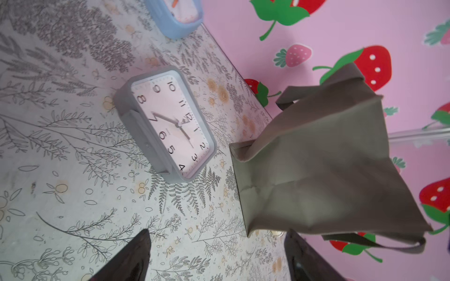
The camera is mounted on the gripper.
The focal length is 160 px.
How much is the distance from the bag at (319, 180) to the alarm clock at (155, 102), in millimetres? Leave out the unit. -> 309
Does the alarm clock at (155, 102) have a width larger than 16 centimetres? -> no
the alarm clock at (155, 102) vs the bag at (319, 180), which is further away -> bag
